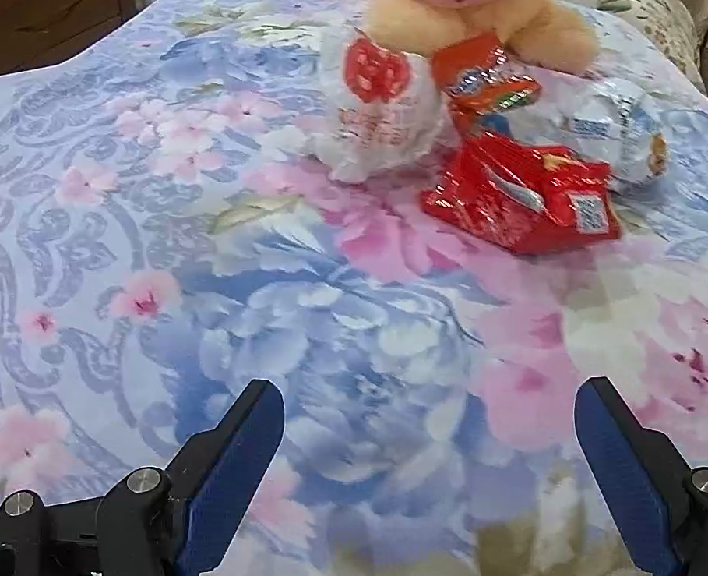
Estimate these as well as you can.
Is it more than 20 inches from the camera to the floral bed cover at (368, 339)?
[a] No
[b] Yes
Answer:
[a]
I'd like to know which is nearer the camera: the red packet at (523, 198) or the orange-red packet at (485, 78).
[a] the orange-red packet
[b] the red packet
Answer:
[b]
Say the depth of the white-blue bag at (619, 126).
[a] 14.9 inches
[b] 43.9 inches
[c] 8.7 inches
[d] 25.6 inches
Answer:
[c]
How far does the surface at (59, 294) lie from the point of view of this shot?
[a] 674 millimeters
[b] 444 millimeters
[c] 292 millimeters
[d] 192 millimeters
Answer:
[d]
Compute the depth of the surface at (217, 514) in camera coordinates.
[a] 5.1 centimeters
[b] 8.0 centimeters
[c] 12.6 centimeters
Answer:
[b]
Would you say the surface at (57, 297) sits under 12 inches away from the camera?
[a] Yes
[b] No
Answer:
[a]
